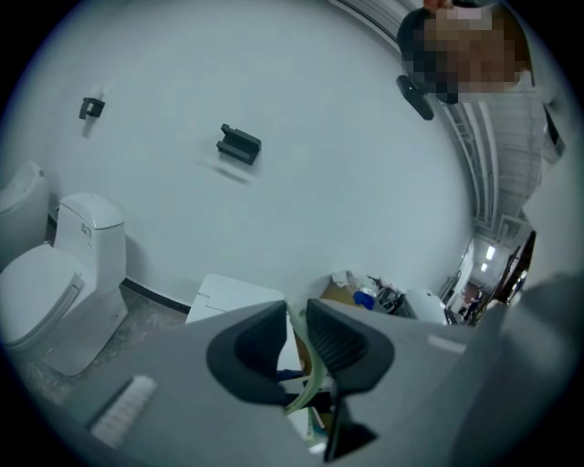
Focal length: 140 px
closer: point (344, 230) or point (224, 208) ... point (224, 208)
camera-nearest of point (172, 194) and point (279, 269) ... point (172, 194)
point (401, 136) range from camera ... 664 mm
camera range to point (210, 258) ... 665 mm
